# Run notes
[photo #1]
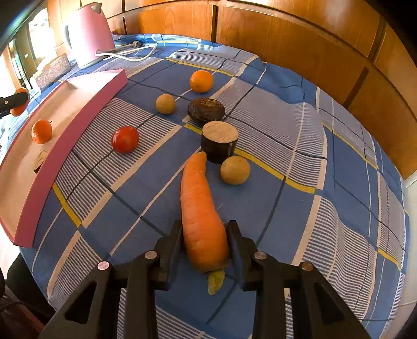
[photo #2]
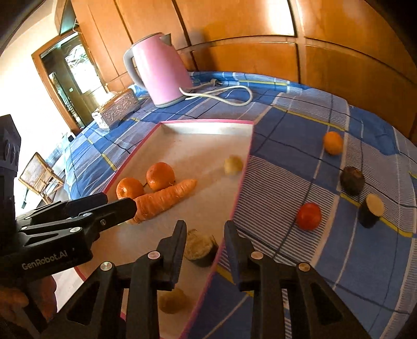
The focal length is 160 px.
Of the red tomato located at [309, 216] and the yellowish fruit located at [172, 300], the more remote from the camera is the red tomato.
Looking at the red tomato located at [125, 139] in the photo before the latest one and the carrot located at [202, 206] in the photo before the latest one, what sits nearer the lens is the carrot.
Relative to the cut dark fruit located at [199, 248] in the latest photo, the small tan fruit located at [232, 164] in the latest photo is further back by 7.1 centimetres.
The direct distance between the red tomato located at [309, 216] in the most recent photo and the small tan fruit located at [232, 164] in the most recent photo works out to 11.5 centimetres.
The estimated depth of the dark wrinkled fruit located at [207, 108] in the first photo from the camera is 16.8 centimetres.
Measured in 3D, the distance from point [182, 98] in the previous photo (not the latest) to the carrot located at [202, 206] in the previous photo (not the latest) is 16.9 centimetres.
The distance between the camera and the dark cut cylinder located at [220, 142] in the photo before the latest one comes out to 13.8 centimetres.
